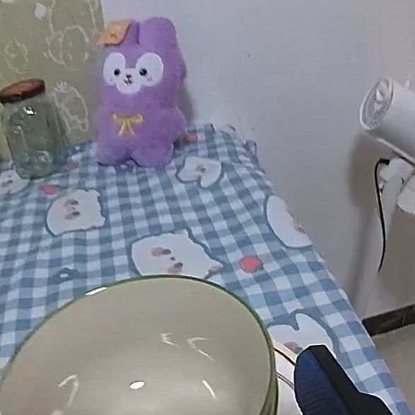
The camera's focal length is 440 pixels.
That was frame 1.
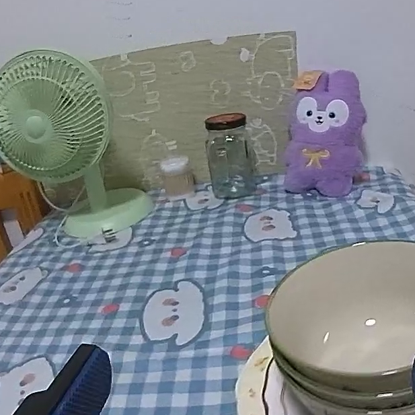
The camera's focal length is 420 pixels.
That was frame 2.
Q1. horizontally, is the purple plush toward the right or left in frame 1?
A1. Left.

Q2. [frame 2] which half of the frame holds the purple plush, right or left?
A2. Right.

